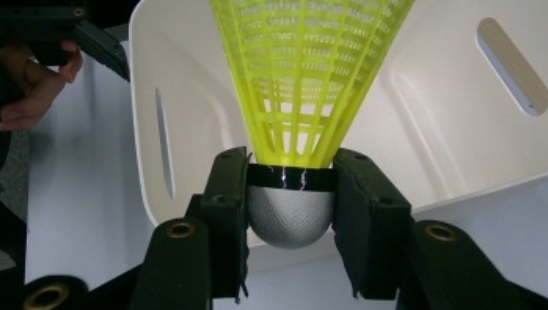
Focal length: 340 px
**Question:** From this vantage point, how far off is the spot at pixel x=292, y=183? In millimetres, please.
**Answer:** About 87 millimetres.

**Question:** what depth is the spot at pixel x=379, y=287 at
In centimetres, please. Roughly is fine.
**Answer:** About 8 centimetres.

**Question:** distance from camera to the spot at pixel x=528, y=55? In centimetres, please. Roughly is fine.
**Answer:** About 24 centimetres.

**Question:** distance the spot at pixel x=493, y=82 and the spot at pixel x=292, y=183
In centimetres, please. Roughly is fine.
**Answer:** About 25 centimetres.

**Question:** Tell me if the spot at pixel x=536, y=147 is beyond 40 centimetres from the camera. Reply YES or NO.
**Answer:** NO.

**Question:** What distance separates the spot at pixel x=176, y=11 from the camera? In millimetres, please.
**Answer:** About 238 millimetres.

